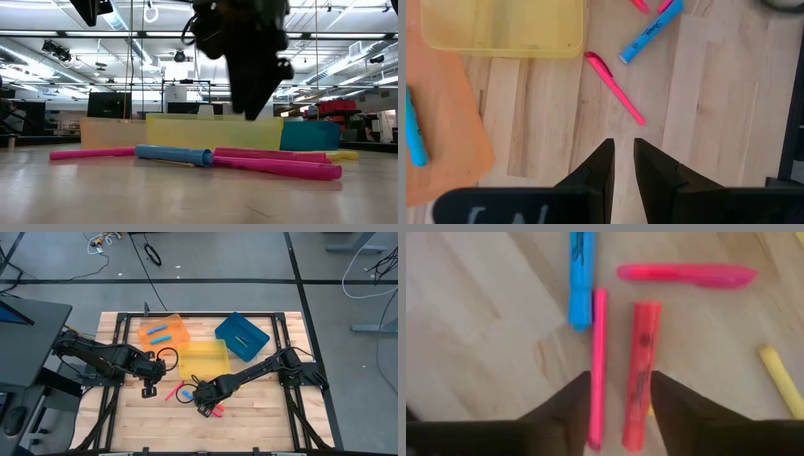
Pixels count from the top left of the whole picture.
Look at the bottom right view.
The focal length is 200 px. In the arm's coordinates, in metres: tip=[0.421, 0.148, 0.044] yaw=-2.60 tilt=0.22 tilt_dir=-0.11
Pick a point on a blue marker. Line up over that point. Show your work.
Blue marker: at (581, 278)
Spot straight below the gripper: (628, 353)
Gap right in the image: about -0.033 m
Gap up in the image: about 0.057 m
Image right, in the arm's axes = (cos(yaw), sin(yaw)) = (cos(-2.60), sin(-2.60)) = (-0.857, -0.516)
Image up, in the arm's axes = (-sin(yaw), cos(yaw)) = (0.516, -0.857)
Move = gap right * image right + gap up * image up = -0.033 * (-0.857, -0.516) + 0.057 * (0.516, -0.857) = (0.058, -0.032) m
Target = tip + move = (0.421, 0.148) + (0.058, -0.032) = (0.479, 0.116) m
Distance to move = sqrt(0.058^2 + (-0.032)^2) = 0.066 m
Lined up to begin with (within 0.02 m)? 0.066 >= 0.02, so no
